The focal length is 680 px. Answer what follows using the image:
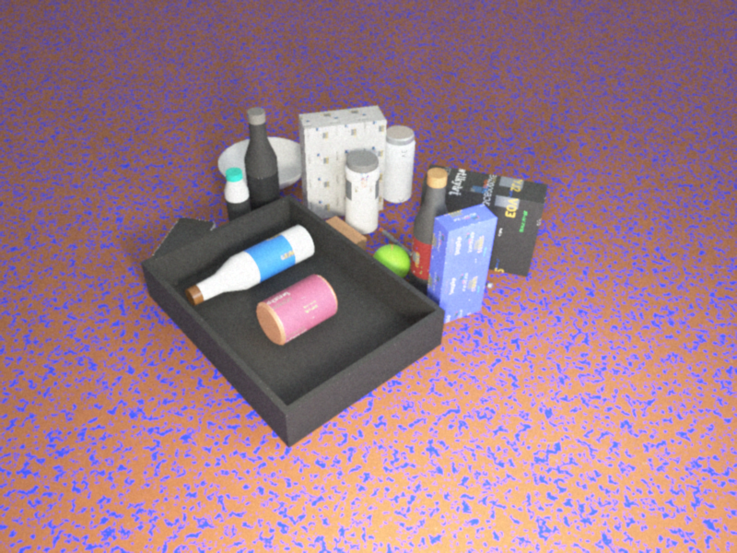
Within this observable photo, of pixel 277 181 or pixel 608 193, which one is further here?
pixel 608 193

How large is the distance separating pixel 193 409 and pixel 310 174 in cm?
48.9

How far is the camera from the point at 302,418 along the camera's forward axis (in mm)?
919

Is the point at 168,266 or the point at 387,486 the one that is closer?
the point at 387,486

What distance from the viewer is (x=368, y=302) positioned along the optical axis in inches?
45.24

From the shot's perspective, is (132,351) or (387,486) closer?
(387,486)

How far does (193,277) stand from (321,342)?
0.276m

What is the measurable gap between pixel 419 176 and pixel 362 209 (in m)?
0.249

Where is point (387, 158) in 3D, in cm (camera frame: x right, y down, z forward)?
(3.6, -22.7, 130.6)

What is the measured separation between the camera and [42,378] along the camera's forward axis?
1.018m

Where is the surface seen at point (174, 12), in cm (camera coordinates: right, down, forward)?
(-60.1, -81.8, 210.6)

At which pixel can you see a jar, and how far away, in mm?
(362, 191), 1219 mm

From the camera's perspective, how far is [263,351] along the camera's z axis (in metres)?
1.062

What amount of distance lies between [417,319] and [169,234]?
0.508 meters

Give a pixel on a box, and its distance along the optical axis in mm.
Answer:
(333, 151), 1234 mm

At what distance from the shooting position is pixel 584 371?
1.048 m

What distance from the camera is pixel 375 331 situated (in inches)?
43.29

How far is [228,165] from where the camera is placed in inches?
55.88

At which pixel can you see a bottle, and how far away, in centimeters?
(261,163), 120.7 centimeters

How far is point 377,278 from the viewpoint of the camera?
112.9 cm
